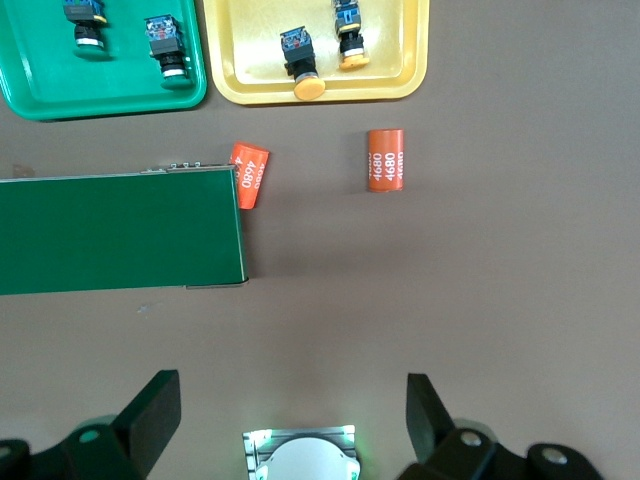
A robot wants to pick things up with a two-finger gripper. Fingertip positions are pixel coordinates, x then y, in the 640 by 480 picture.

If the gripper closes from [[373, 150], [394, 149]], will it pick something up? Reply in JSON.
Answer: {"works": false, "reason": "too_narrow"}

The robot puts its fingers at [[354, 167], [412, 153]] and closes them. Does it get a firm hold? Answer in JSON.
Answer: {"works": true}

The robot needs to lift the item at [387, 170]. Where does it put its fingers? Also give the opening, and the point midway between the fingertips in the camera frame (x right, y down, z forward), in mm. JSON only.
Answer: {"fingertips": [[361, 160], [406, 158]], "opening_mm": 62, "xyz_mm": [83, -112, 525]}

